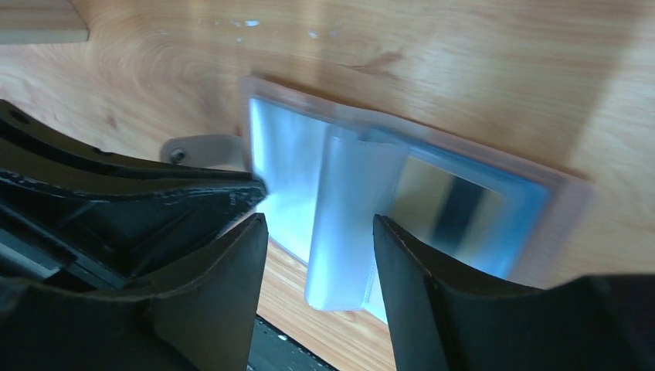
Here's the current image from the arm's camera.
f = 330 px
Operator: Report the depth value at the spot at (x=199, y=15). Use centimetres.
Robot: 18.6cm.
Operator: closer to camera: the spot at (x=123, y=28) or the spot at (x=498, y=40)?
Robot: The spot at (x=498, y=40).
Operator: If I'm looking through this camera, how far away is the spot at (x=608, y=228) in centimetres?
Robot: 11.2cm.
